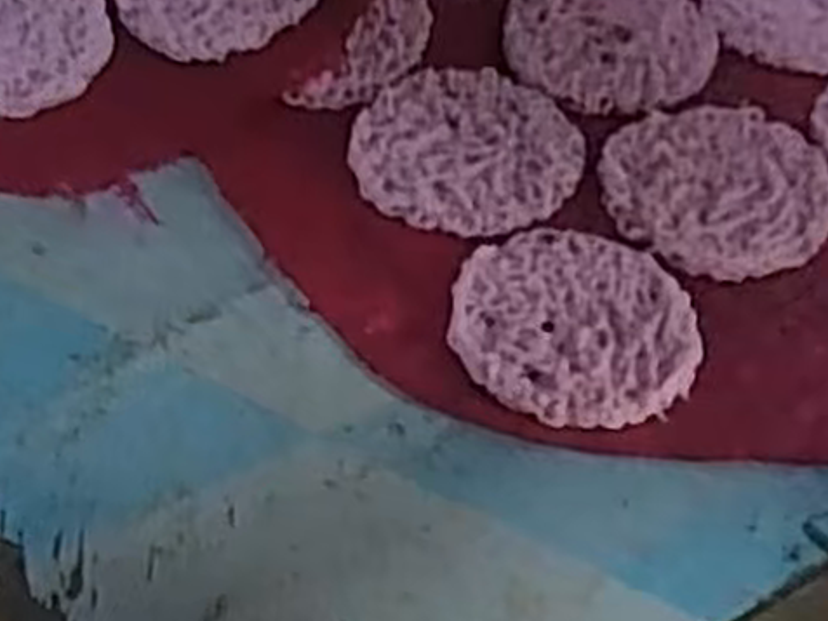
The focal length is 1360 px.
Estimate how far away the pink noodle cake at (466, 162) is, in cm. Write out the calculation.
Edges: (348, 152), (585, 152)
Physical span ≈ 8.4 cm
Span in the image = 585 - 348 = 237 px
Distance = focal length × physical span / span in the image = 1360 × 8.4 / 237 = 48.2 cm
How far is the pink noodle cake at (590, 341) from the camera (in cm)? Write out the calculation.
Edges: (446, 336), (702, 336)
Physical span ≈ 8.2 cm
Span in the image = 702 - 446 = 256 px
Distance = focal length × physical span / span in the image = 1360 × 8.2 / 256 = 43.6 cm
